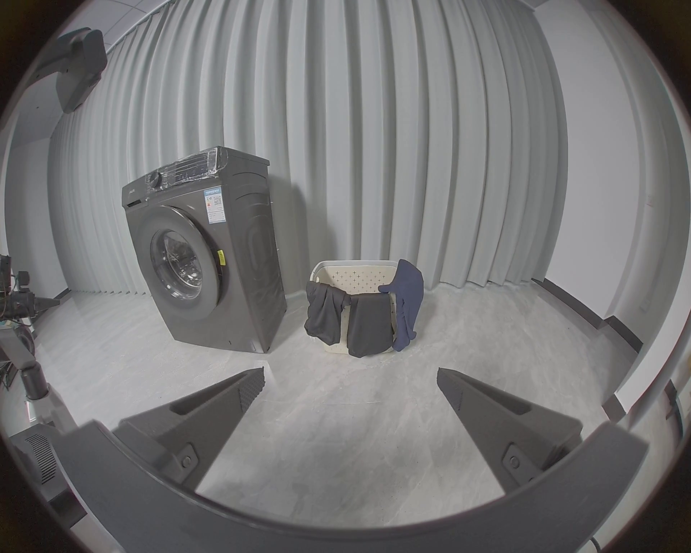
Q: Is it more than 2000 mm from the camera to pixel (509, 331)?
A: no
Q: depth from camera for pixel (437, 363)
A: 726 mm
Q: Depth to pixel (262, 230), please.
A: 780 mm
